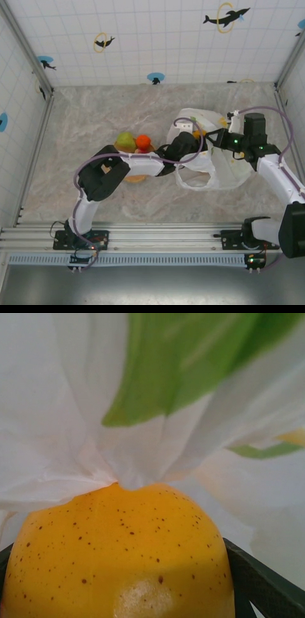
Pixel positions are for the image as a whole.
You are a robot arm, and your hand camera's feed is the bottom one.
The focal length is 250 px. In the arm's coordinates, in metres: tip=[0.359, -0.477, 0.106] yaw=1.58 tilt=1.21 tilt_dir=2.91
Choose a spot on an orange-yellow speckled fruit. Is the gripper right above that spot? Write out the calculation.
Orange-yellow speckled fruit: at (119, 557)
Where the gripper would land: (121, 552)
Offset right in the image ≈ -0.017 m
Offset up in the image ≈ -0.013 m
Image right, in the arm's axes = (cos(yaw), sin(yaw)) = (cos(1.58), sin(1.58)) = (-0.009, 1.000)
Image up, in the arm's axes = (-sin(yaw), cos(yaw)) = (-1.000, -0.009)
Move = offset right · image right + offset up · image up = -0.017 · (-0.009, 1.000) + (-0.013) · (-1.000, -0.009) = (0.013, -0.017) m
Goal = tip + move = (0.359, -0.477) + (0.013, -0.017) = (0.372, -0.494) m
Length of the move = √(0.013² + (-0.017)²) = 0.021 m
Lined up (within 0.02 m)? 0.021 ≥ 0.02, so no
